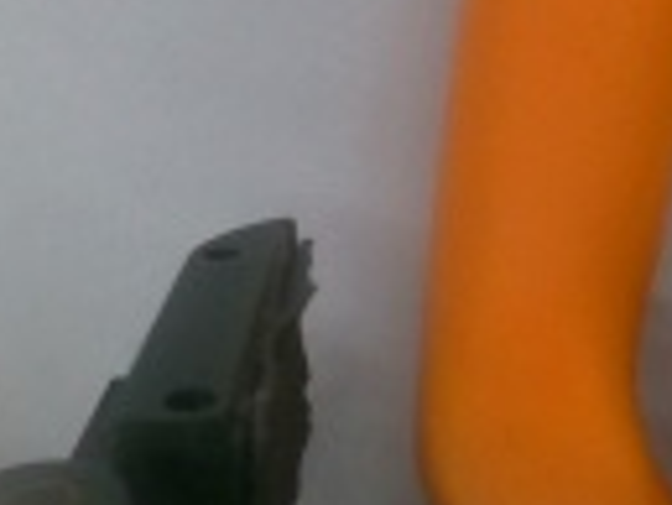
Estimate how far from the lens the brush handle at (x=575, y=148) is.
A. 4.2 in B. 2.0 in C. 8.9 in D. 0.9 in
A
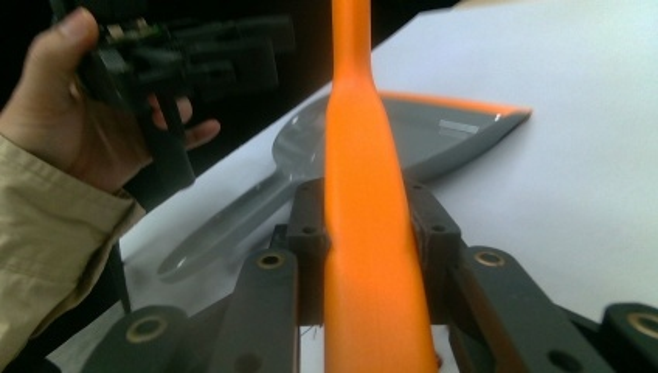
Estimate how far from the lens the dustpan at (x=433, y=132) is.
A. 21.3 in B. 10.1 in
B
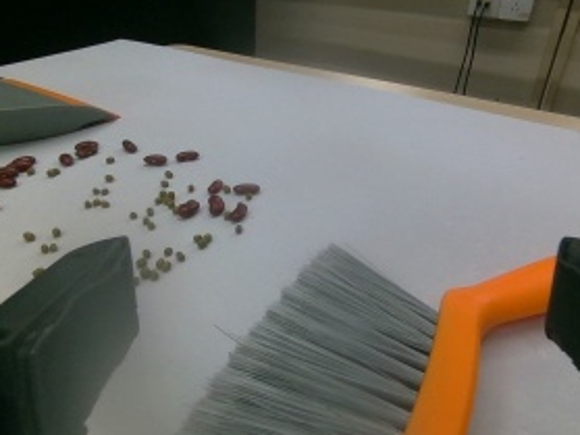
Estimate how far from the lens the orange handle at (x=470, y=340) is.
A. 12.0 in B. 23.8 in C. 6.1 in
C
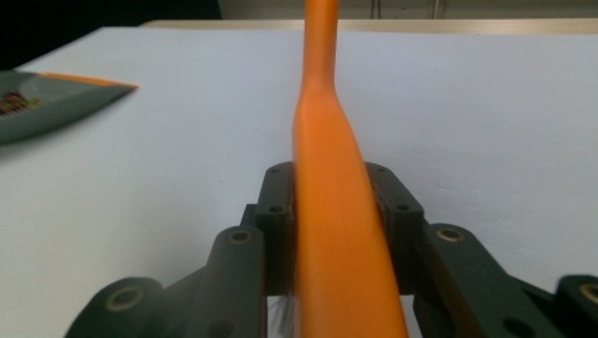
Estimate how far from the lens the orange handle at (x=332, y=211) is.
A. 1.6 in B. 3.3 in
B
